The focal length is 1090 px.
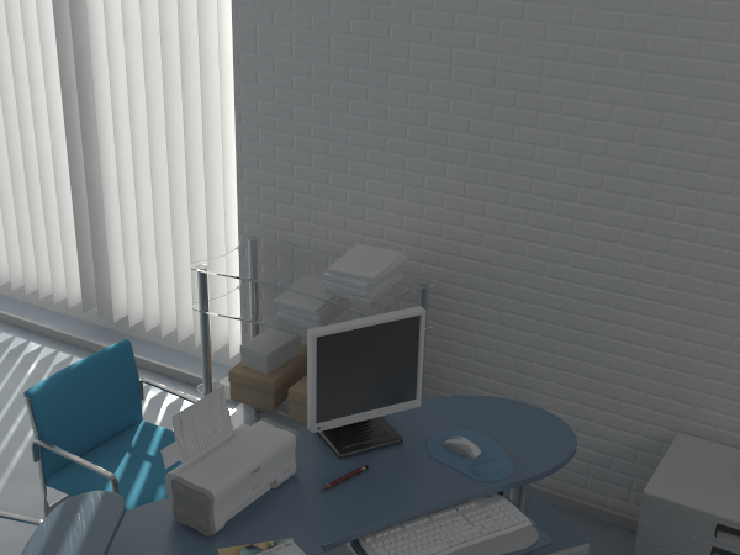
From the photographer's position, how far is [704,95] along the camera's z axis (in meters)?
3.53

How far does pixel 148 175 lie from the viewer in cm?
497

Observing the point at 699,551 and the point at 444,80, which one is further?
the point at 444,80

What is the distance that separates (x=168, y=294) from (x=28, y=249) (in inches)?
35.5

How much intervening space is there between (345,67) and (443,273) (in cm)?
86

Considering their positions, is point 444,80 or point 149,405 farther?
point 149,405

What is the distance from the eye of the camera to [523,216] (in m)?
3.98

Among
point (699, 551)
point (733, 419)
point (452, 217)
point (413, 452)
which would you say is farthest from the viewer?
point (452, 217)

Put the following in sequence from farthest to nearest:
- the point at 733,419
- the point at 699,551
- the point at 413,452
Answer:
1. the point at 733,419
2. the point at 699,551
3. the point at 413,452

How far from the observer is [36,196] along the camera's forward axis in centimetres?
533

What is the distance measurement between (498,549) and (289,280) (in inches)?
60.8

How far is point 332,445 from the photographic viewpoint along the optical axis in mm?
3247

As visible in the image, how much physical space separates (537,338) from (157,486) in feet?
4.94

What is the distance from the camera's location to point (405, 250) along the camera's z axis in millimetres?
4286

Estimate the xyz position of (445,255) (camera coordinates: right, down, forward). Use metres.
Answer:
(0.29, -0.08, 4.20)

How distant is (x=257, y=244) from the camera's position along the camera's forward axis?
4.46 meters

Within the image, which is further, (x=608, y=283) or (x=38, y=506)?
(x=38, y=506)

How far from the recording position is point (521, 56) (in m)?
3.78

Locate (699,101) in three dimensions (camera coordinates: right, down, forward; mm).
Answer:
(1033, -551, 3548)

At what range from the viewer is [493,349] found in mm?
4246

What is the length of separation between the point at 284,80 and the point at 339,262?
78cm

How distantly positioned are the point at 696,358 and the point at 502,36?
4.23 ft

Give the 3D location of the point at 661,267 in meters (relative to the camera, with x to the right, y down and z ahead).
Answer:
(0.99, -0.03, 3.80)
